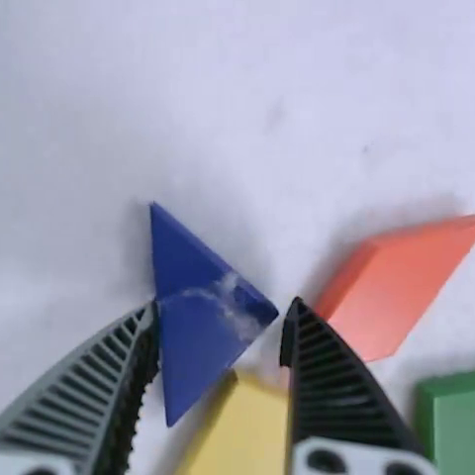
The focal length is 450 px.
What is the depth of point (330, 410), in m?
0.087
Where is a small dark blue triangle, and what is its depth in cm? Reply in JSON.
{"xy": [199, 317], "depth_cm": 11.9}
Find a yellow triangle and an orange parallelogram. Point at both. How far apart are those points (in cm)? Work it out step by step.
Yellow triangle: pixel (240, 430), depth ~ 13.1 cm
Orange parallelogram: pixel (393, 281), depth ~ 12.3 cm
Offset across the image ~ 6.0 cm
Depth offset = 13.1 - 12.3 = 0.8 cm
Total distance = sqrt(offset across the image**2 + depth offset**2) = sqrt(6.0**2 + 0.8**2) = 6.1 cm
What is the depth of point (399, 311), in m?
0.125
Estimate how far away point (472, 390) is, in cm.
13.4
